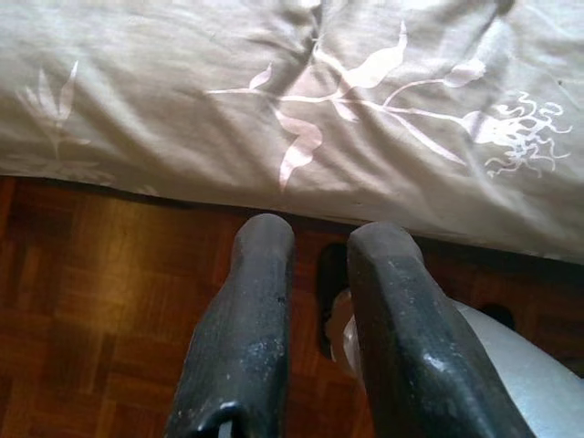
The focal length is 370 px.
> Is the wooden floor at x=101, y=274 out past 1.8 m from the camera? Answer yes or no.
no
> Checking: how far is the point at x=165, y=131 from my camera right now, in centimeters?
The depth is 25.6 cm.
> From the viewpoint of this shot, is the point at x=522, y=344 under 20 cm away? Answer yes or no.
no
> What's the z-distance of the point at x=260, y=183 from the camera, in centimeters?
Roughly 26.3 cm from the viewpoint.
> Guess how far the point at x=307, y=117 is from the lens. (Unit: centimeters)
It's roughly 25.1 cm from the lens.
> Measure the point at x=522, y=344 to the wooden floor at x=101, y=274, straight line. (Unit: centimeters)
It comes to 73.5 cm.
